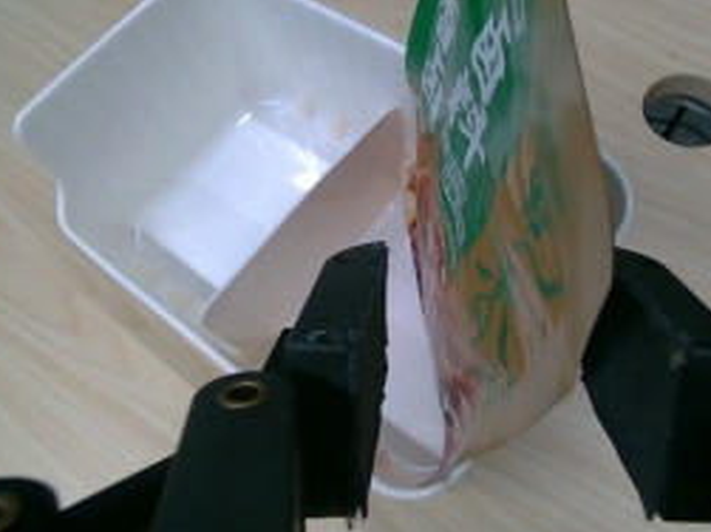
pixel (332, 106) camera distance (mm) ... 339
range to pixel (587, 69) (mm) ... 341
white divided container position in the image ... (123, 120)
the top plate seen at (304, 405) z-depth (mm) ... top plate not visible
